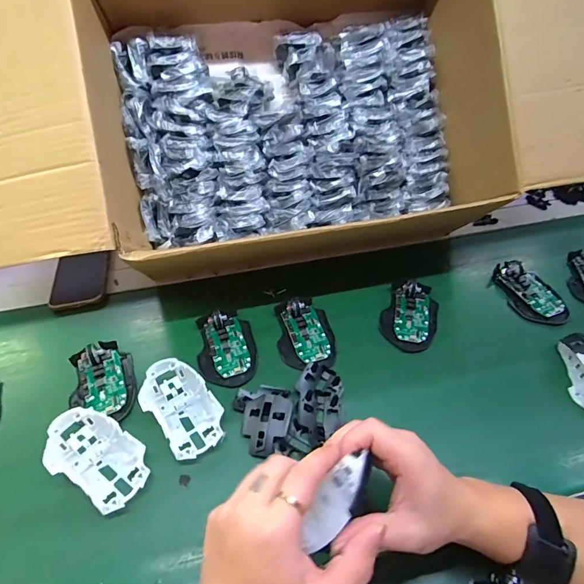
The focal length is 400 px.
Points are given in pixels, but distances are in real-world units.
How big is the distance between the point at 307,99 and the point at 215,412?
18.77 inches

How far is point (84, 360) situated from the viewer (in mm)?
506

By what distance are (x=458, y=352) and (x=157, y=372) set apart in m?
0.378

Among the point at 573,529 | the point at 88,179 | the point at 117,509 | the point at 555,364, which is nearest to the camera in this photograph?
the point at 573,529

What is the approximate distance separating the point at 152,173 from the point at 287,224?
210 mm

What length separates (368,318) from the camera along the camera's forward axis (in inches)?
22.37

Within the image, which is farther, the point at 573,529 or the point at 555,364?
the point at 555,364

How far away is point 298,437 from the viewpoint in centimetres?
45.0

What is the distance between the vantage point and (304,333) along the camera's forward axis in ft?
1.761

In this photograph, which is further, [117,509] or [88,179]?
[88,179]

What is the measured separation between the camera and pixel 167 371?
1.566 feet

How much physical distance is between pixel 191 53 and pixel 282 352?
45.4cm

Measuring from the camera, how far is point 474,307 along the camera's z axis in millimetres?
580

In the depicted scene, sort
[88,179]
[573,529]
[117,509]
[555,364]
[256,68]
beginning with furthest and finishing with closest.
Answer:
[256,68], [555,364], [88,179], [117,509], [573,529]

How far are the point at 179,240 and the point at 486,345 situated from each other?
17.90 inches

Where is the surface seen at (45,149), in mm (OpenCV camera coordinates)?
(-272, -158, 447)

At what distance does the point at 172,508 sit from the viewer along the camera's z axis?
0.408 meters

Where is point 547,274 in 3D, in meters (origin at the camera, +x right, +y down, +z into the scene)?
(0.378, -0.026, 0.588)

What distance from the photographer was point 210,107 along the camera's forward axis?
1.943ft

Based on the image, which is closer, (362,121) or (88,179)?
(88,179)

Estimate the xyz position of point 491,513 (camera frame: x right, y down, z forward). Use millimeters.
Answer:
(162, 179, 325)

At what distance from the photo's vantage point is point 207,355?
1.708 ft

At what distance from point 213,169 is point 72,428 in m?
0.384
